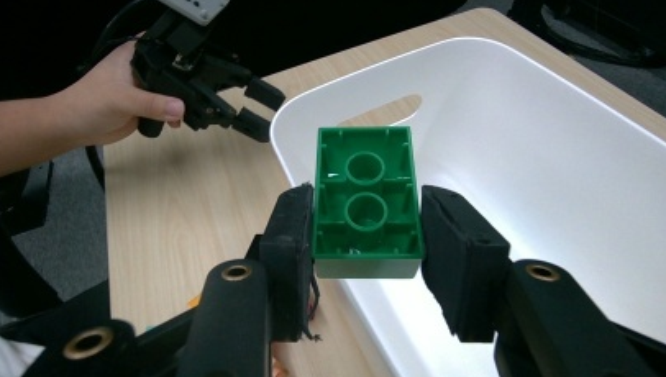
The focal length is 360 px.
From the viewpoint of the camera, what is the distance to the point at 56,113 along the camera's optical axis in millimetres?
310

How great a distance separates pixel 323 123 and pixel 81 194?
1.304 metres

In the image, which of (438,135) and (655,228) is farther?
(438,135)

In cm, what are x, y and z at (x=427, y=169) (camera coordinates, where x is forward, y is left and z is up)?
(35.3, -9.4, 1.9)

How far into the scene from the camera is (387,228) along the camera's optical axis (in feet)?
0.318

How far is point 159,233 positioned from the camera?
0.357 meters

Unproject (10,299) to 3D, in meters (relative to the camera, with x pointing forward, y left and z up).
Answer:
(0.423, 0.381, -0.131)

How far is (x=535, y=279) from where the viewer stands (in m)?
0.065

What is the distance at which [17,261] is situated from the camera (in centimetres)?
41.0

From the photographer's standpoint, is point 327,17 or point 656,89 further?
point 656,89

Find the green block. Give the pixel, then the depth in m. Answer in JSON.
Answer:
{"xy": [366, 197], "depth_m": 0.097}

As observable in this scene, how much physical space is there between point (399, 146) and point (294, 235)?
5.5 cm

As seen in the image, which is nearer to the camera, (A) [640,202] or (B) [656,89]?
(A) [640,202]

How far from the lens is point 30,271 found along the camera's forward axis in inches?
17.13

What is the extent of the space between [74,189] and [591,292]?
147.8 cm

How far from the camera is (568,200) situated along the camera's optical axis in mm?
251

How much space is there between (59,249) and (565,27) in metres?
2.120

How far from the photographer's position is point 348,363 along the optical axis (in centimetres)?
27.1
